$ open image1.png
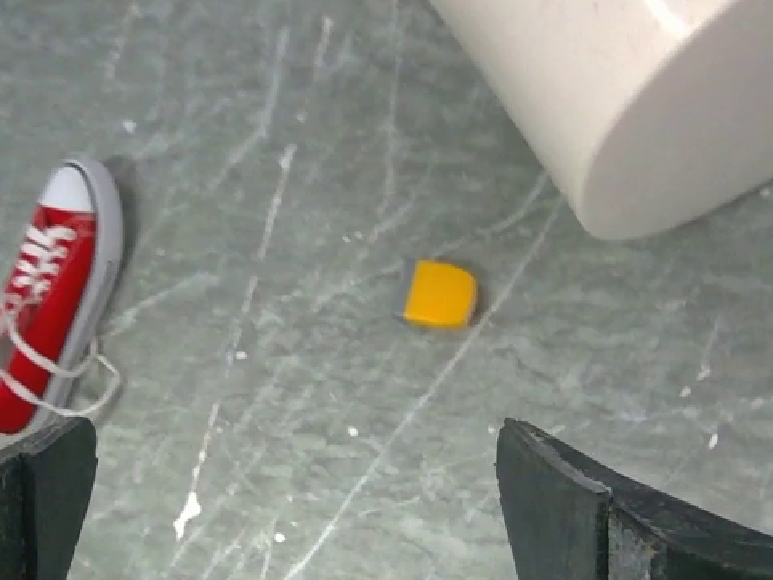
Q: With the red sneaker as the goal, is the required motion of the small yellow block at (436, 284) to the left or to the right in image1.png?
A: Left
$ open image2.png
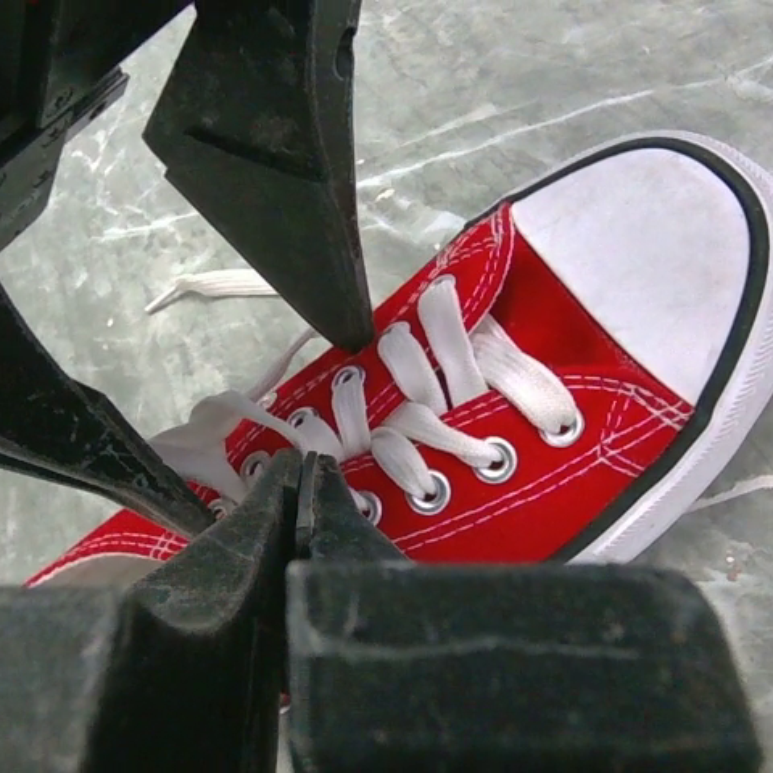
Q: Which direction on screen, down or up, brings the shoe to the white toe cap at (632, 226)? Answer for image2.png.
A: Up
